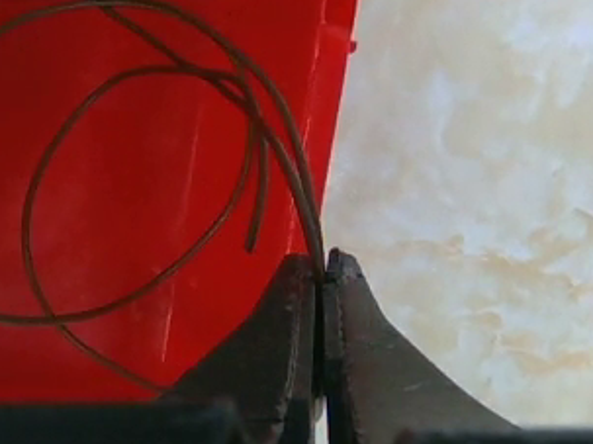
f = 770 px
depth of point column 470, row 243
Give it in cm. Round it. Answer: 29 cm from the camera.
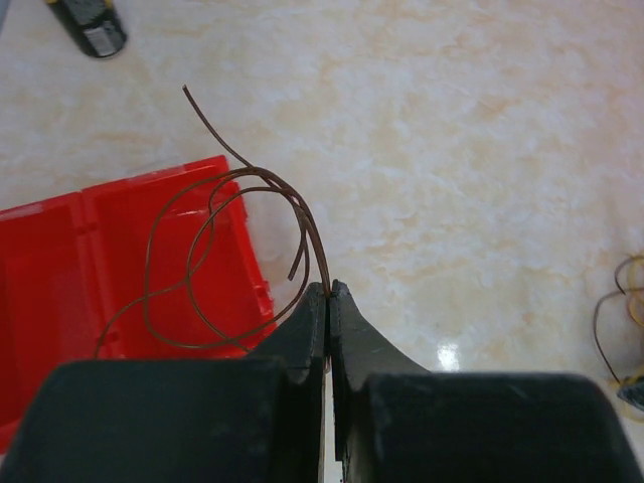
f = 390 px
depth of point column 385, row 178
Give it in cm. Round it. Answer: 42 cm from the camera.
